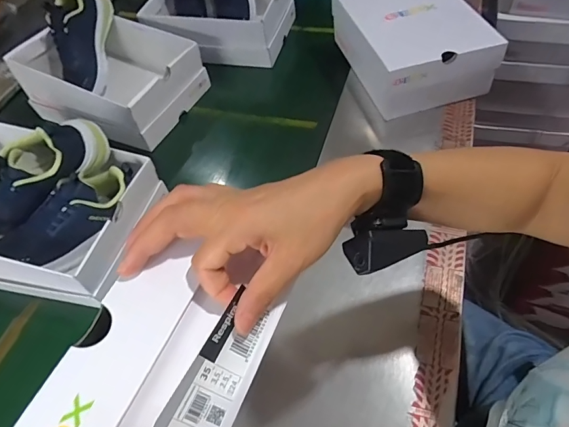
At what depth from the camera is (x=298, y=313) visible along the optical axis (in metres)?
0.57

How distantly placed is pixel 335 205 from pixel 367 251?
4.6cm

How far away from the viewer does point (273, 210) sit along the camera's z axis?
269mm

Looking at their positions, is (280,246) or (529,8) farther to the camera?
(529,8)

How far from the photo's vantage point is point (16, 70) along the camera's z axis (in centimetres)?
86.1

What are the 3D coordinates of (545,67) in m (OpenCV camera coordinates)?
(0.737, -0.414, 1.082)

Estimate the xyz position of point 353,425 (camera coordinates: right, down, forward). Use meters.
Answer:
(0.083, 0.257, 0.473)

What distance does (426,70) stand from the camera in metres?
0.70

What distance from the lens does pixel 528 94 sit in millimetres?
1163

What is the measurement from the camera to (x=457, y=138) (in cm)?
74.4

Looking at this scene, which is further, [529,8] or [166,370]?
[529,8]

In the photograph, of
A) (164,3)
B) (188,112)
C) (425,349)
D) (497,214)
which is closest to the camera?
(497,214)

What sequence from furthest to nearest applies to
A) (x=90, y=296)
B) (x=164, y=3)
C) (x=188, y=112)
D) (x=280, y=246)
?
1. (x=164, y=3)
2. (x=188, y=112)
3. (x=90, y=296)
4. (x=280, y=246)

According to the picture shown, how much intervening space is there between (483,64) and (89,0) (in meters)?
0.82

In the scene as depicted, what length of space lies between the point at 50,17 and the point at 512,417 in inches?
40.30

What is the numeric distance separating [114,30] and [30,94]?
0.24 metres

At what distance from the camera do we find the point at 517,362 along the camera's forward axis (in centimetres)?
55.3

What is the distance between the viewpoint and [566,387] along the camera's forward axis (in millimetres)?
241

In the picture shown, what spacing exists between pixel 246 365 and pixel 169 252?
0.10 m

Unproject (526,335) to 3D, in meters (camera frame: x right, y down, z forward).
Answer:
(0.387, 0.195, 0.604)

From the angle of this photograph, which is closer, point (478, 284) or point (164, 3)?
point (164, 3)

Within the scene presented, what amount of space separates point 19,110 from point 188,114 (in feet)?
1.25

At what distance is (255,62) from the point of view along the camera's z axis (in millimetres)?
1001
